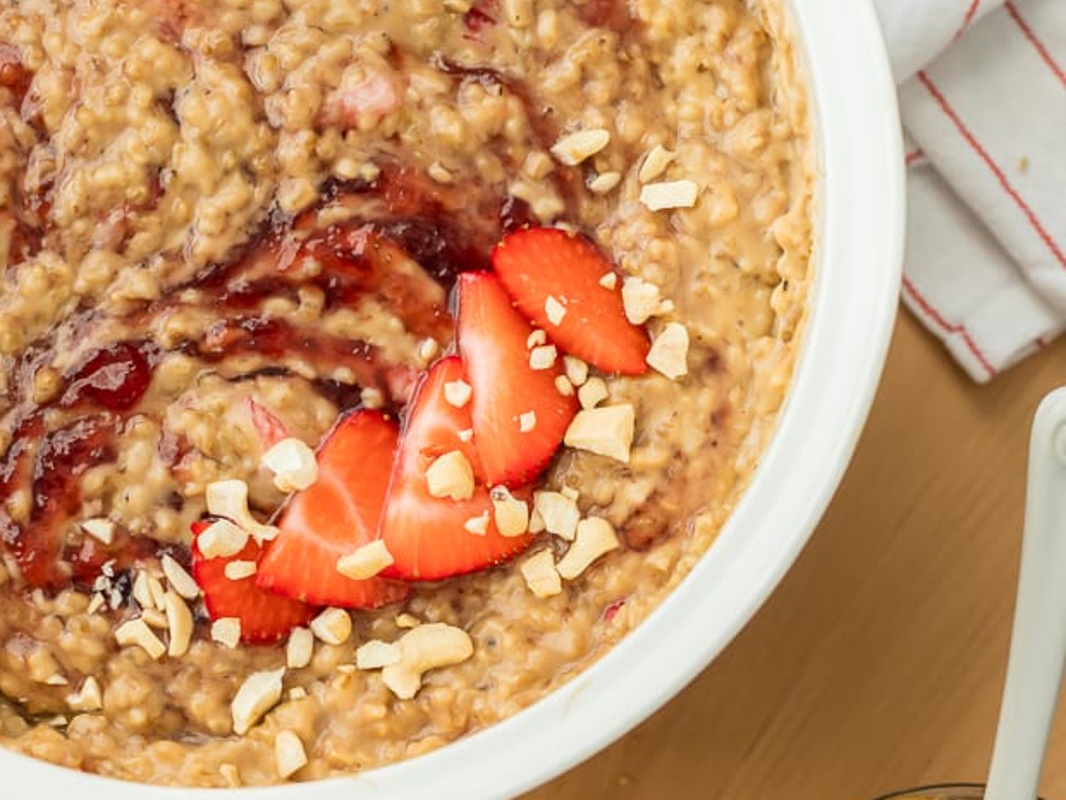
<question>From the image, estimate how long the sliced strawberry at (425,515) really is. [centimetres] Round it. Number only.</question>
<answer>4</answer>
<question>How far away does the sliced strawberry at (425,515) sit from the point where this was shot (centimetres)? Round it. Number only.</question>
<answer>56</answer>
